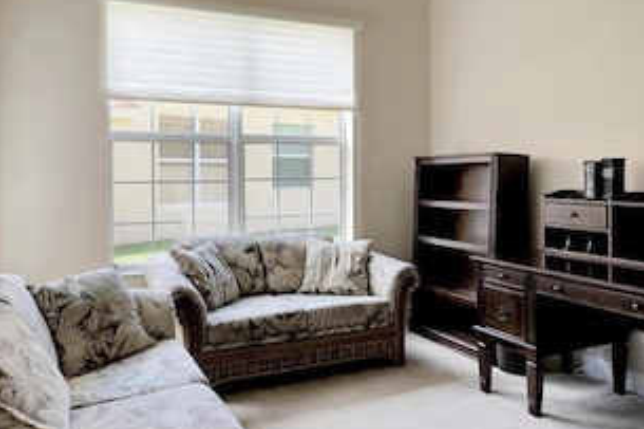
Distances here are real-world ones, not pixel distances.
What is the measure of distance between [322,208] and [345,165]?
1.29 ft

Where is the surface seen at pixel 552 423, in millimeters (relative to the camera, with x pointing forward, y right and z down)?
(2991, 1133, 1021)

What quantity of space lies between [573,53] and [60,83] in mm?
3276

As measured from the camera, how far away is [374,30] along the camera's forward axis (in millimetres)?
4580

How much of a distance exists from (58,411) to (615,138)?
10.4 ft

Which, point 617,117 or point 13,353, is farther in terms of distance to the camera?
point 617,117

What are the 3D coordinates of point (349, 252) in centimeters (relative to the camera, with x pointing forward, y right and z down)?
(391, 18, 24)

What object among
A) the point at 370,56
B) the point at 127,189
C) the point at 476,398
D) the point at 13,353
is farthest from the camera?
the point at 370,56

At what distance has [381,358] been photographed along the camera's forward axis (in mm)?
3768

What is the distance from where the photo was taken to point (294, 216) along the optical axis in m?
4.50

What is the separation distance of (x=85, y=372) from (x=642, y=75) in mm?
3250

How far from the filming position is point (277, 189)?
14.5 ft

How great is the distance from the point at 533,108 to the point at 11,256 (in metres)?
3.53

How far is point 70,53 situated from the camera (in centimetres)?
357

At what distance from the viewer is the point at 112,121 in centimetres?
381

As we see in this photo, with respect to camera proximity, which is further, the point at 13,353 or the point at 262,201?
the point at 262,201

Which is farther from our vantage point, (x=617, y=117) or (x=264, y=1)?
(x=264, y=1)

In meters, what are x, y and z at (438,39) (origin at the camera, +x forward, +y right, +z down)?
(4.71, 0.96, -1.47)

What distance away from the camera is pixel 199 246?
3.70 meters

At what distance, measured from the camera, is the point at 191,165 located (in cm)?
409

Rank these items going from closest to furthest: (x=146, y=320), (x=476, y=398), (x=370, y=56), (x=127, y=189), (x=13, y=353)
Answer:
(x=13, y=353) < (x=146, y=320) < (x=476, y=398) < (x=127, y=189) < (x=370, y=56)

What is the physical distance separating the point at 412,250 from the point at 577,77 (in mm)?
1845

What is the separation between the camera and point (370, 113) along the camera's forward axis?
4.62m
